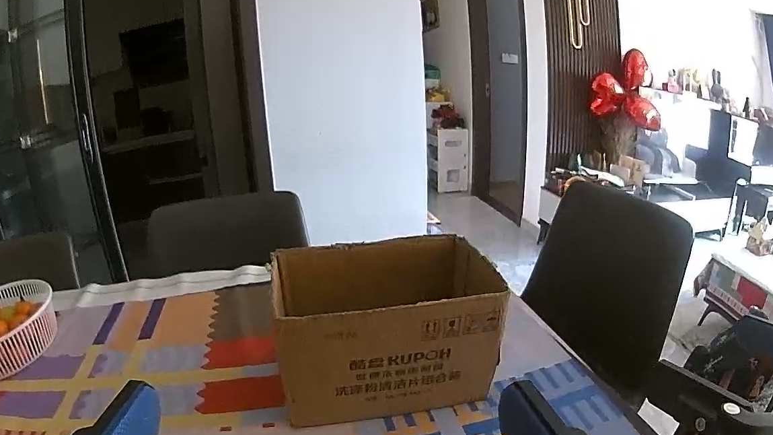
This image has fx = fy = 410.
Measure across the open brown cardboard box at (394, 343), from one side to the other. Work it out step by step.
Physical size ~ 20.5 cm
Edges: (384, 240), (402, 413)
Apparent size = sqrt((402 - 384)**2 + (413 - 240)**2) = 174 px
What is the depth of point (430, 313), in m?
0.372
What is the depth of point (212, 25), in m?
1.396
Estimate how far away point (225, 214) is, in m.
0.917
